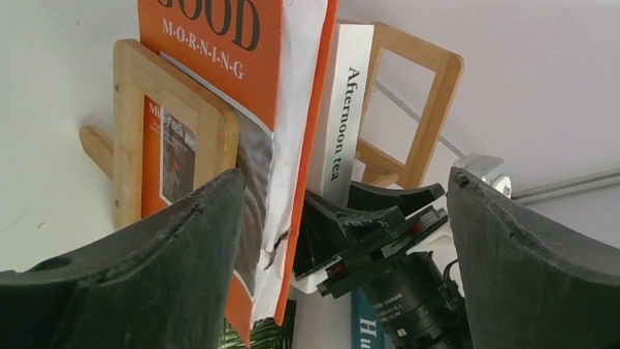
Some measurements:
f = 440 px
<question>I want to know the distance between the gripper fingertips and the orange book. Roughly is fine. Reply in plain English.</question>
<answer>The straight-line distance between the gripper tips and the orange book is 160 millimeters.</answer>
